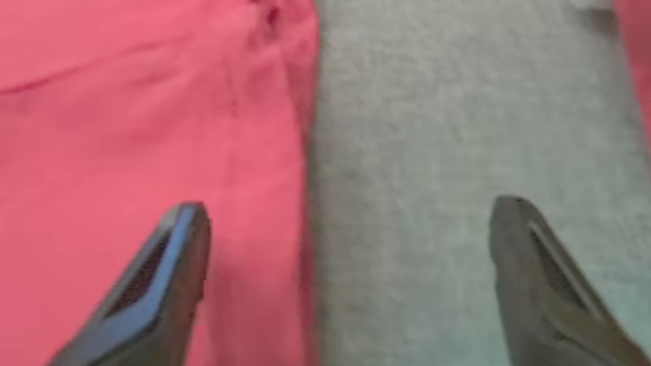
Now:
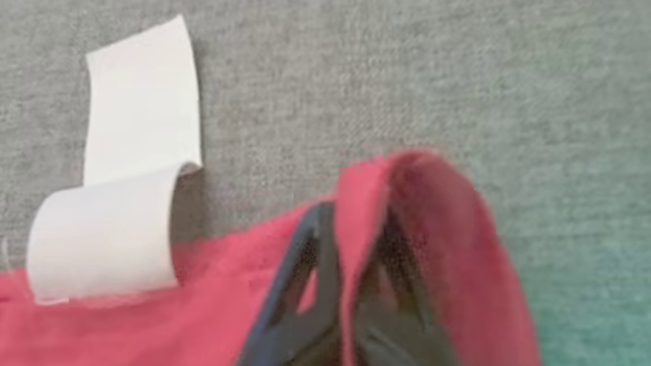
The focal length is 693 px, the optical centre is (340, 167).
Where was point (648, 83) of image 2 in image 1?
out of view
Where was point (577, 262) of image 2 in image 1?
[381, 14]
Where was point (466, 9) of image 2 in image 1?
out of view
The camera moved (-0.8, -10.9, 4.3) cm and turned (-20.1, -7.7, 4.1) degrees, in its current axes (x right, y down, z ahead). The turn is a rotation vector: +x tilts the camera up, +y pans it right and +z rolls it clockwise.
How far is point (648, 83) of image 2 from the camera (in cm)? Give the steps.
In image 1: out of view, so can't triangulate
Depth by eye ≈ 10.8 cm
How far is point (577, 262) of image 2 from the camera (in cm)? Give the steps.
In image 1: (381, 14)
Lens distortion: small
Without the rotation = (381, 14) rotated by (20.1, 7.7, -4.1) degrees = (468, -288)
Disparity in y = -288 − 262 = -550 px
Pixels from centre = -288 − 167 = -455 px
Depth = (focal length × move down − pixels from centre × move ahead) / disparity = (693 × (-10.9) − (-455) × 4.3) / (-550) = (-7553.7 − (-1956.5)) / (-550) = -5597.2 / (-550) = 10.2 cm
